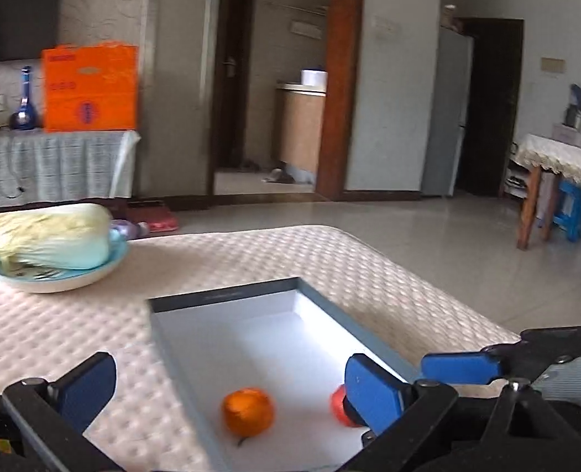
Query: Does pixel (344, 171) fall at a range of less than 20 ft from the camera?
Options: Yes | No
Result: Yes
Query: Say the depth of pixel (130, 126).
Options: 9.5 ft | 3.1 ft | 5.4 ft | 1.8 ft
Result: 5.4 ft
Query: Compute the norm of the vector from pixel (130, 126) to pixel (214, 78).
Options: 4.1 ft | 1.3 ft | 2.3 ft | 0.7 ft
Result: 2.3 ft
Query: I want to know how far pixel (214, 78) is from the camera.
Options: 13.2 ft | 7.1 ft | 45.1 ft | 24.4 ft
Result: 7.1 ft
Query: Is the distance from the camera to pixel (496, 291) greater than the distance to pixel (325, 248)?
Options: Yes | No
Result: Yes
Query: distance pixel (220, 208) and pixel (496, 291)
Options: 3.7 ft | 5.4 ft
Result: 5.4 ft
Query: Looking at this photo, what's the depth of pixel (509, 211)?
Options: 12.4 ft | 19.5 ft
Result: 12.4 ft
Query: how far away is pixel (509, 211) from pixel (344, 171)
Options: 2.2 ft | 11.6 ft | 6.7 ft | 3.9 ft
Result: 6.7 ft
